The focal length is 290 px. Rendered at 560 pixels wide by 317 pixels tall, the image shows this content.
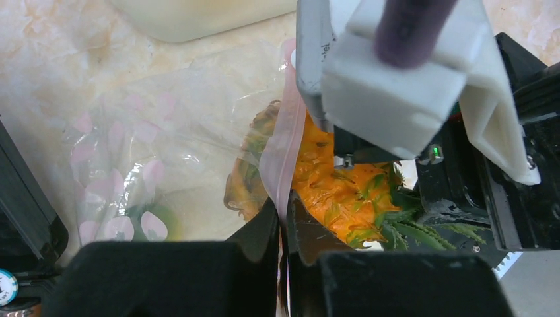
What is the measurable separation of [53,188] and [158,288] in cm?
42.2

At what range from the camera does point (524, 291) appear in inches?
14.66

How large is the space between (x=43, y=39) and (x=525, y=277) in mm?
706

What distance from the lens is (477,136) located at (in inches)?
2.98

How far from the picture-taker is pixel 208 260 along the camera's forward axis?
0.032 m

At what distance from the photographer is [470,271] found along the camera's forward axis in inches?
1.27

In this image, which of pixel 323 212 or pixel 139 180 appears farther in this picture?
pixel 139 180

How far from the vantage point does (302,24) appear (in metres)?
0.076

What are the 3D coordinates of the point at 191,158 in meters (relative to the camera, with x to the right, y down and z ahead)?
(-0.117, 0.000, 0.356)

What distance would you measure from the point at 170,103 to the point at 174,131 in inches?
1.85

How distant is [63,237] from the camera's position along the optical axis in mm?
303

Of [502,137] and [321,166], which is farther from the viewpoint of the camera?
[321,166]

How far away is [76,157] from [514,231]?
426 mm

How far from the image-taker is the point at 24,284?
290mm

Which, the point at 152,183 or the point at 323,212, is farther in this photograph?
the point at 152,183

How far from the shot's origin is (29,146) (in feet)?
1.159

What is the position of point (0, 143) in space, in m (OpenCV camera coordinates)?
(-0.234, -0.012, 0.233)

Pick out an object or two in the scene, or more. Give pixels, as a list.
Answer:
- zipper (285, 148)
